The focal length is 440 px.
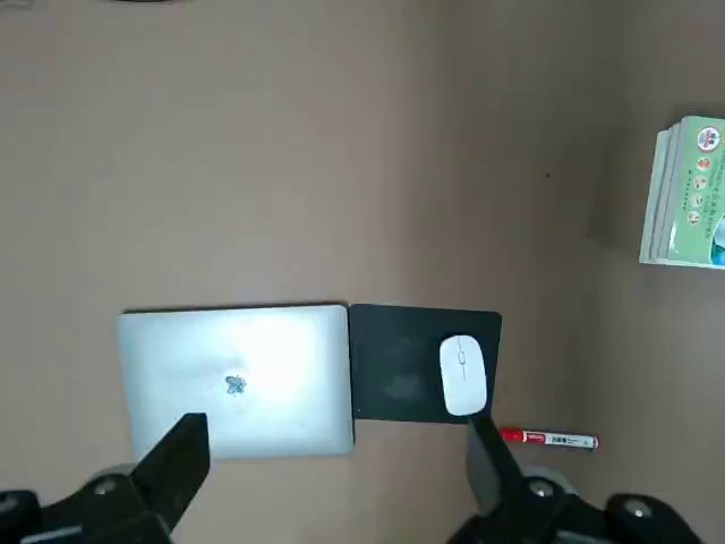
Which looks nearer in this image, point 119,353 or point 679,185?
point 679,185

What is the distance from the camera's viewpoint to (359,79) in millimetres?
547

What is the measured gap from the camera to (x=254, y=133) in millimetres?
554

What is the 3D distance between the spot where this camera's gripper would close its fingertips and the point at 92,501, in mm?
81

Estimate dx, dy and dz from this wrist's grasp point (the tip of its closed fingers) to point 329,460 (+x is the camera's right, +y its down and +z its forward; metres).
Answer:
(-0.042, 0.208, 0.465)

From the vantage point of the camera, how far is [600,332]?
1.974ft

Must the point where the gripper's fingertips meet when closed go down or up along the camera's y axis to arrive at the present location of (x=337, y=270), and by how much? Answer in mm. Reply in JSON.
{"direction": "up", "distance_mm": 61}

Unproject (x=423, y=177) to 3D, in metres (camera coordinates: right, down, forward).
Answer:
(0.076, -0.130, 0.567)

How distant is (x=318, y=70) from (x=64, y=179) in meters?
0.35

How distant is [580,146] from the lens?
565mm

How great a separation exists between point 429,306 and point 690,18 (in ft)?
1.59

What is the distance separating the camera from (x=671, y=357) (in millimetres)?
610

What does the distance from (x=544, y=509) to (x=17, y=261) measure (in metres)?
0.69

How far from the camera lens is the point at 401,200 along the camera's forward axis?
1.871 feet

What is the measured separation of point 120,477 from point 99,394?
0.60 meters

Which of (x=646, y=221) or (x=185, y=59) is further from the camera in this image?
(x=646, y=221)

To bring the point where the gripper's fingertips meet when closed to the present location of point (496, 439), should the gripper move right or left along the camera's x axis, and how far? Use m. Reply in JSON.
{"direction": "right", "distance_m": 0.044}

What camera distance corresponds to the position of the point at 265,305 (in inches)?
23.11

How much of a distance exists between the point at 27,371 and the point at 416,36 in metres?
0.68

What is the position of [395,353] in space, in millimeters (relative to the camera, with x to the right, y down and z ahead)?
(43, 101, 597)

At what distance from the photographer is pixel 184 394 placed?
0.59 m

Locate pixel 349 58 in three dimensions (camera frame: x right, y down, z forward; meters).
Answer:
(-0.019, -0.273, 0.543)

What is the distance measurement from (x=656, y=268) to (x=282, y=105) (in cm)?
53.9

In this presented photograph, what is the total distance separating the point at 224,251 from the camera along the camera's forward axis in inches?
22.62

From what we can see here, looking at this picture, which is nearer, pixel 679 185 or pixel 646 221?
pixel 679 185
